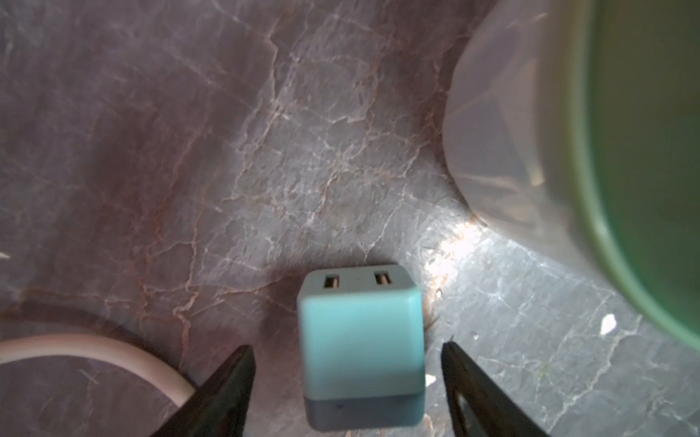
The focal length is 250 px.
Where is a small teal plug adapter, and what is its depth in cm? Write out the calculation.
Position in the image: (361, 307)
Edge pixels: (301, 352), (423, 343)
Apparent span = √((423 - 301)² + (352 - 343)²) = 122 px
True span ≈ 3.8 cm
Distance = focal length × true span / apparent span = 250 × 3.8 / 122 = 7.8 cm
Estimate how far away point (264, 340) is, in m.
0.105
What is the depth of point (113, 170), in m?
0.093
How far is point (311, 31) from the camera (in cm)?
8.6
